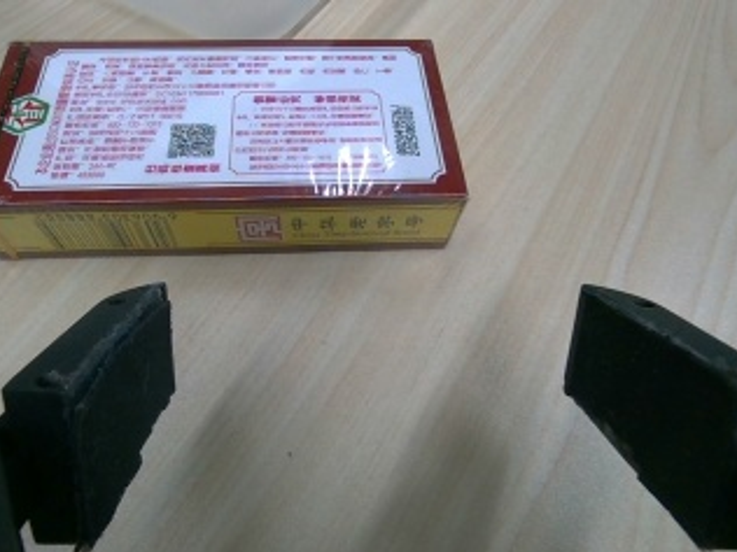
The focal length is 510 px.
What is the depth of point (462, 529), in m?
0.106
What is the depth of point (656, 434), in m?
0.074
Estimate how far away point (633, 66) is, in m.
0.178
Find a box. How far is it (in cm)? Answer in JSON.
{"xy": [215, 145], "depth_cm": 12.4}
